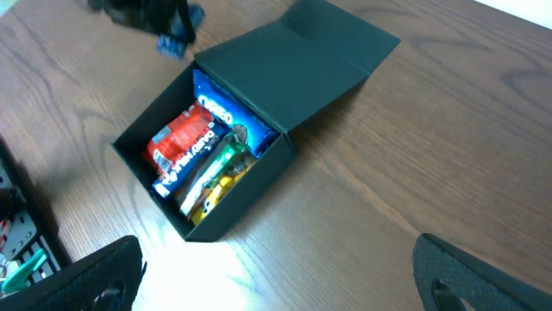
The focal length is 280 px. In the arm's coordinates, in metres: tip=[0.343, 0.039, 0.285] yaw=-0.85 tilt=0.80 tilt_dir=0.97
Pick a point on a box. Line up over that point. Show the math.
Box: at (290, 65)
Where the gripper would land: (328, 254)
Gap right in the picture ≈ -0.040 m
Gap up in the picture ≈ 0.270 m
Picture right, in the arm's axes = (cos(yaw), sin(yaw)) = (cos(-0.85), sin(-0.85)) = (0.660, -0.751)
Picture up, in the arm's axes = (-sin(yaw), cos(yaw)) = (0.751, 0.660)
Move = gap right × picture right + gap up × picture up = -0.040 × (0.660, -0.751) + 0.270 × (0.751, 0.660) = (0.176, 0.208) m
Goal = tip + move = (0.343, 0.039) + (0.176, 0.208) = (0.519, 0.247) m
Length of the move = √(0.176² + 0.208²) = 0.272 m
Lined up before moving (within 0.02 m)? 0.272 ≥ 0.02, so no
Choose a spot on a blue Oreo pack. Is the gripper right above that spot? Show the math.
Blue Oreo pack: at (255, 134)
Where the gripper would land: (328, 254)
Gap right in the picture ≈ -0.079 m
Gap up in the picture ≈ 0.144 m
Picture right, in the arm's axes = (cos(yaw), sin(yaw)) = (cos(-0.85), sin(-0.85)) = (0.660, -0.751)
Picture up, in the arm's axes = (-sin(yaw), cos(yaw)) = (0.751, 0.660)
Move = gap right × picture right + gap up × picture up = -0.079 × (0.660, -0.751) + 0.144 × (0.751, 0.660) = (0.056, 0.154) m
Goal = tip + move = (0.343, 0.039) + (0.056, 0.154) = (0.399, 0.193) m
Length of the move = √(0.056² + 0.154²) = 0.164 m
Lined up (within 0.02 m)? 0.164 ≥ 0.02, so no
